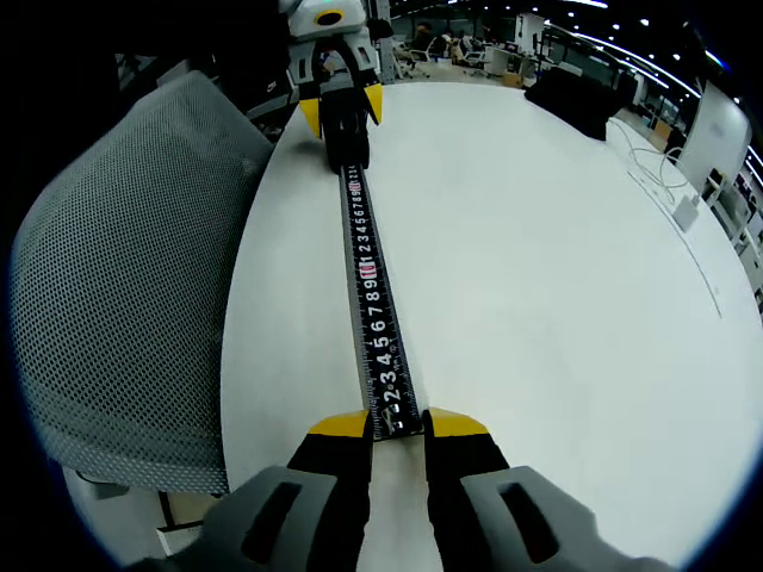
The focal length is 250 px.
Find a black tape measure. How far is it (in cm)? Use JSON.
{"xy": [383, 364], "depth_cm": 13.2}
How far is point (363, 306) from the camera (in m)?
0.150
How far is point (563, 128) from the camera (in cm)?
32.6
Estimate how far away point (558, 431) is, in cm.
11.1
